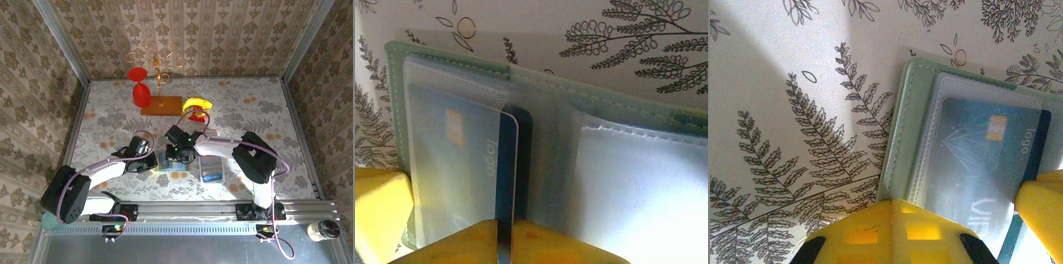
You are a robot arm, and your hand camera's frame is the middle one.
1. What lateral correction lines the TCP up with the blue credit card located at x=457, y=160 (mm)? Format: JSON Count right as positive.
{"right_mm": -17}
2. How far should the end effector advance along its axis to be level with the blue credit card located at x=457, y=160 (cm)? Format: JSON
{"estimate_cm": 2.5}
